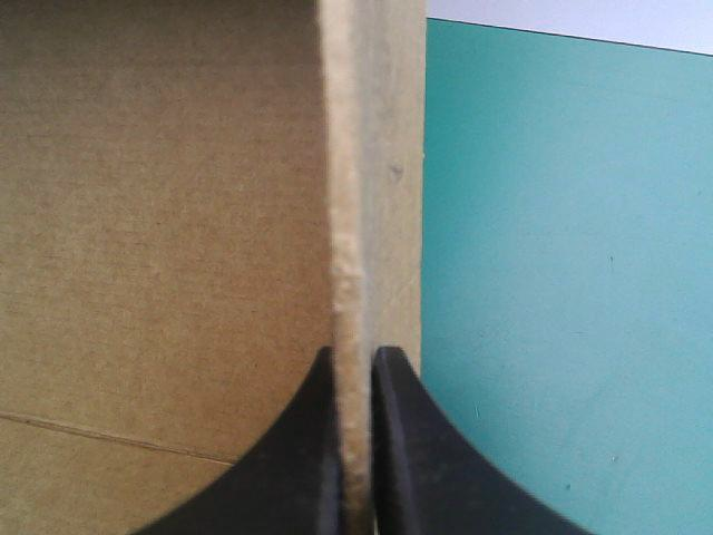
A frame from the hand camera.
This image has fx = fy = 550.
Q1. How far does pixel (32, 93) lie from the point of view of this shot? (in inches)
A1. 7.0 in

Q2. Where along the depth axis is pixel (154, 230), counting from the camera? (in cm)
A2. 17.8 cm

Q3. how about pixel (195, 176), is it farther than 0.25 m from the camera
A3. nope

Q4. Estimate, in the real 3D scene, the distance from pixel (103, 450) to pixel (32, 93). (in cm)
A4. 12.1 cm

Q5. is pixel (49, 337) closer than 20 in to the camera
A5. yep

